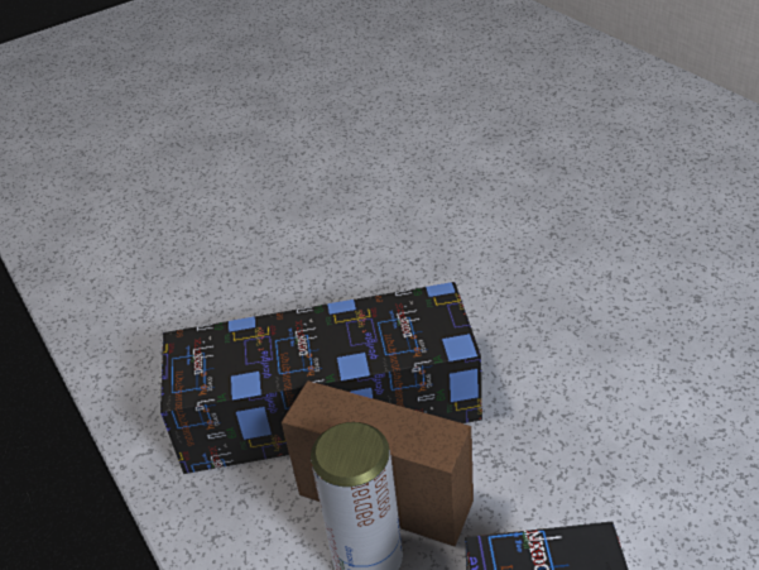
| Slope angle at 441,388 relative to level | 90 degrees |
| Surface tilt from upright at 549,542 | 90 degrees |
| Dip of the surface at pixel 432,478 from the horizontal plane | 90 degrees |
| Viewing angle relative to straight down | 48 degrees |
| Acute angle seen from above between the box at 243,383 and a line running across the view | 9 degrees |
